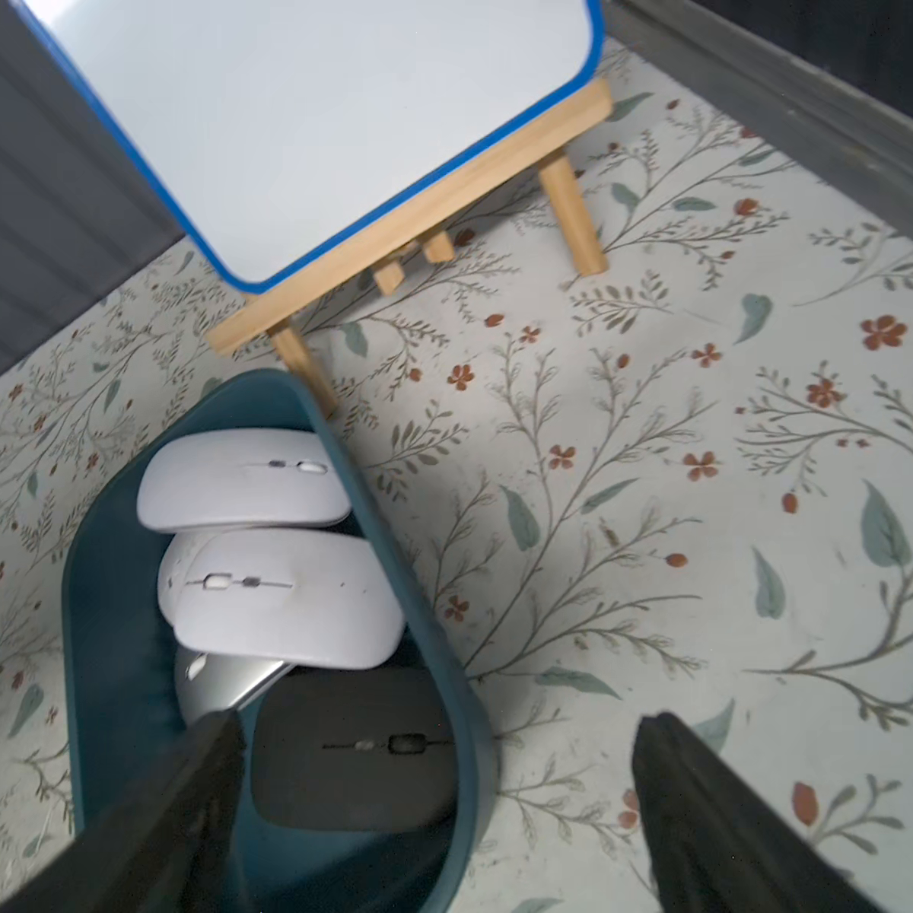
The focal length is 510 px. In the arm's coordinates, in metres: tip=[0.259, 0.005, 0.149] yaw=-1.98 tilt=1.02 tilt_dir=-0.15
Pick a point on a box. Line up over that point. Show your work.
Box: at (115, 600)
Spot straight below the gripper: (579, 747)
Gap right in the picture ≈ -0.241 m
Gap up in the picture ≈ 0.066 m
Picture right, in the arm's axes = (cos(yaw), sin(yaw)) = (cos(-1.98), sin(-1.98)) = (-0.398, -0.917)
Picture up, in the arm's axes = (-sin(yaw), cos(yaw)) = (0.917, -0.398)
Move = gap right * picture right + gap up * picture up = -0.241 * (-0.398, -0.917) + 0.066 * (0.917, -0.398) = (0.156, 0.195) m
Goal = tip + move = (0.259, 0.005) + (0.156, 0.195) = (0.415, 0.200) m
Distance to move = sqrt(0.156^2 + 0.195^2) = 0.250 m
Lined up before the move (within 0.02 m)? 0.250 >= 0.02, so no
